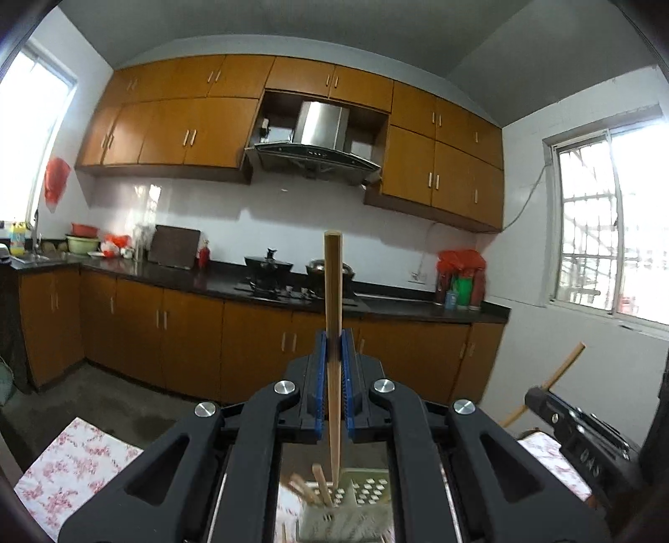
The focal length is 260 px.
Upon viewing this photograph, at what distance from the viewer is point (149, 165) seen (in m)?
1.332

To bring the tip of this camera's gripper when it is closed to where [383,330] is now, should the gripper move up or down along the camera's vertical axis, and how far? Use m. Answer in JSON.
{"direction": "down", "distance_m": 0.304}

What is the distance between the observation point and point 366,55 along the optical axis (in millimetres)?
1524

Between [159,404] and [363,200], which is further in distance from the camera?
[363,200]

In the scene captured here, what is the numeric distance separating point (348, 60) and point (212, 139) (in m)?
1.198

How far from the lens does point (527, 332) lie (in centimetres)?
138.7

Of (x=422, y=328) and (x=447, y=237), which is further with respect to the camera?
(x=447, y=237)

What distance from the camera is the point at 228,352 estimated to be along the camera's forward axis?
1.298 m

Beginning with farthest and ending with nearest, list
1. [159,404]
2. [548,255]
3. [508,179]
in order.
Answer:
[508,179]
[548,255]
[159,404]

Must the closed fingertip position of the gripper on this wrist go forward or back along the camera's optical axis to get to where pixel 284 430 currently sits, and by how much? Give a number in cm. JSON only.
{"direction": "back", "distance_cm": 6.7}

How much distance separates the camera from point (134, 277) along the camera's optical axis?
46.44 inches

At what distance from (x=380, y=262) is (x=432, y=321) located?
68.1 cm

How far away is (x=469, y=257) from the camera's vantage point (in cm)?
195.2

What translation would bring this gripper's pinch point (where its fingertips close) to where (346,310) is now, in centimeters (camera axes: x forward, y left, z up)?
(126.5, -7.2, -17.8)

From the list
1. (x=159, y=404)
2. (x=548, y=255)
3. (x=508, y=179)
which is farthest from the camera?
(x=508, y=179)

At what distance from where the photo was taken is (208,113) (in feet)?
4.414

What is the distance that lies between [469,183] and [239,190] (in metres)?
1.752

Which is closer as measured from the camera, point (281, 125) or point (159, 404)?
point (159, 404)

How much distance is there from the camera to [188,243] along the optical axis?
169.9 centimetres

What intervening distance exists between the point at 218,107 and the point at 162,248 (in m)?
1.110

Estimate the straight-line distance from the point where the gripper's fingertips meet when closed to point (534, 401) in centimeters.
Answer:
16.9

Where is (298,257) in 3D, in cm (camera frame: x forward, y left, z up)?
(189.4, 26.1, 10.6)

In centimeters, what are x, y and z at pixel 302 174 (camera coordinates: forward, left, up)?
(181.3, 22.8, 71.6)

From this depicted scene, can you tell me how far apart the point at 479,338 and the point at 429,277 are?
2.302 feet

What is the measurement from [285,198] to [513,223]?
1799 mm

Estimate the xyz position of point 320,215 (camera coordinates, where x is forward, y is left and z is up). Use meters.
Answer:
(1.907, 0.102, 0.418)

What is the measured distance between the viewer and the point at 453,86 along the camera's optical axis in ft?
5.399
